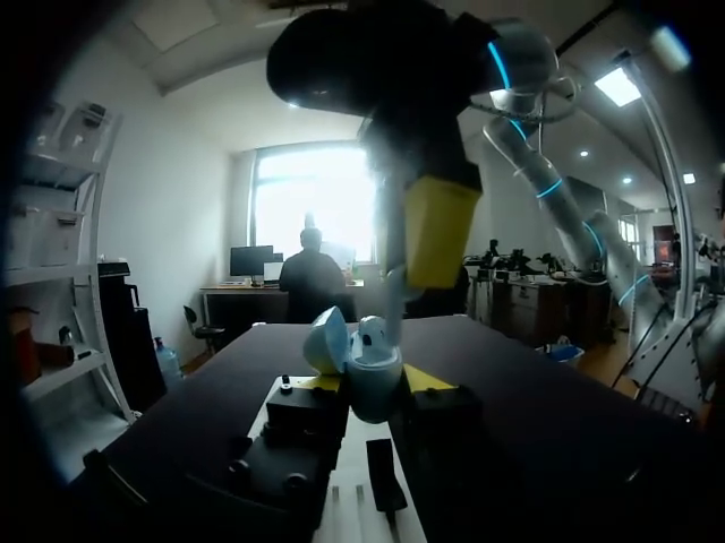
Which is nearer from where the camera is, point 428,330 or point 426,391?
point 426,391

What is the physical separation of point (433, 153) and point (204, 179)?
2861 mm

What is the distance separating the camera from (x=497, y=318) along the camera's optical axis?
2.068 metres

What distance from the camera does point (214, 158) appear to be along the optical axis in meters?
2.090

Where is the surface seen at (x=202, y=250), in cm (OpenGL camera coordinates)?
(-181.2, 27.9, -204.5)

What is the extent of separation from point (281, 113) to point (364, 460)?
273.8cm

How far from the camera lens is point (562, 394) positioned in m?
0.229

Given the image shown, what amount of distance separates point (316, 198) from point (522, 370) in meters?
2.820

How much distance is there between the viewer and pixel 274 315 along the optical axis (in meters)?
2.347

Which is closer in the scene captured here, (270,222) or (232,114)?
(232,114)

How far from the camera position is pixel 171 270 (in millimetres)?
1563

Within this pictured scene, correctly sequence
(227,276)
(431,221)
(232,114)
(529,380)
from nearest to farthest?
(431,221) < (529,380) < (232,114) < (227,276)

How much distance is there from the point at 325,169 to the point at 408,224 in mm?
3001

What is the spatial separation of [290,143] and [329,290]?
6.956 ft

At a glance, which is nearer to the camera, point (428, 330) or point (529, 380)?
point (529, 380)

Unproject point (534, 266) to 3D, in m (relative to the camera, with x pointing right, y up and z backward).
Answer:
(2.096, 0.136, -2.600)

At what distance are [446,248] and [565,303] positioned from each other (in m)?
2.131

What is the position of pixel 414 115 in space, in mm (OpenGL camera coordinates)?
(18, 70, -85)

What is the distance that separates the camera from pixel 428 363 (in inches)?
16.05

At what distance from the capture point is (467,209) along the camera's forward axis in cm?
7.8

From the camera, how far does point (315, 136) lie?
98.70 inches

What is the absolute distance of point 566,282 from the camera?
1496 millimetres

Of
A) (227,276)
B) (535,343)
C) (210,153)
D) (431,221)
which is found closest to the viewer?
(431,221)
